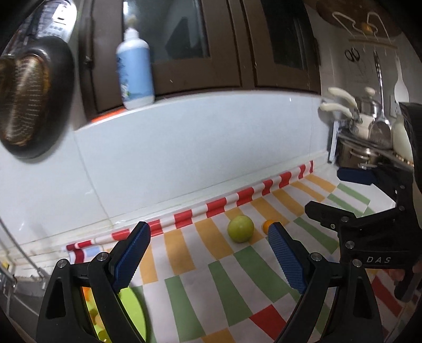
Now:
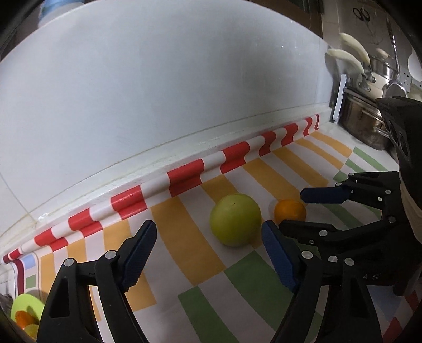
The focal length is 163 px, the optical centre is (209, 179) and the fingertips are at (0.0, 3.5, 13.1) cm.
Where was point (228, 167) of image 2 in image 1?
[241, 202]
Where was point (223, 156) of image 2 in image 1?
[237, 196]
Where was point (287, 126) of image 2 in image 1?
[282, 174]
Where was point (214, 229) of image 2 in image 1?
[229, 232]
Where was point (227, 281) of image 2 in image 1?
[234, 259]
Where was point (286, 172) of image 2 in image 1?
[278, 205]
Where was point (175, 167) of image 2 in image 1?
[211, 201]
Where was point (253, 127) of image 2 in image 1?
[258, 177]
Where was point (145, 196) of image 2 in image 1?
[193, 216]
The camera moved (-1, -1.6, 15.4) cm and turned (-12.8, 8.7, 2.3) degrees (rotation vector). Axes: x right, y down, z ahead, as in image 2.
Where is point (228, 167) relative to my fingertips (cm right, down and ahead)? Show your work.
Same point in image 1: (241, 202)
Lens distortion: too large to triangulate
Estimated depth ≈ 22.6 cm
Right of the camera = (x - centre x) × depth / focal length = (228 - 209) × 22.6 / 163 = 2.6 cm
Down from the camera = (y - centre y) × depth / focal length = (167 - 179) × 22.6 / 163 = -1.7 cm
From the fingertips = (right, down, depth) - fingertips = (2.6, -1.7, 22.6) - (0.0, 3.5, 13.1) = (2.6, -5.2, 9.5) cm
If I closed now, would that point be between the fingertips? no
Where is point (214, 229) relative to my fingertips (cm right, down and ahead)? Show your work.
Same point in image 1: (229, 232)
Lens distortion: small
With the camera's turn undone = (229, 232) rotated by (12.8, -8.7, -2.3) degrees = (205, 193)
Shift in y = 193 - 229 = -36 px
Pixels from centre = 193 - 179 = 14 px
Depth = (focal length × move down - pixels from centre × move ahead) / shift = (163 × (-1.6) - 14 × 15.4) / (-36) = (-260.8 - 215.6) / (-36) = -476.4 / (-36) = 13.2 cm
Right of the camera ≈ 0.4 cm
Down from the camera ≈ 4.3 cm
From the fingertips = (right, down, depth) - fingertips = (0.4, 4.3, 13.2) - (0.0, 3.5, 13.1) = (0.4, 0.8, 0.1) cm
If I closed now, would that point be between the fingertips? yes
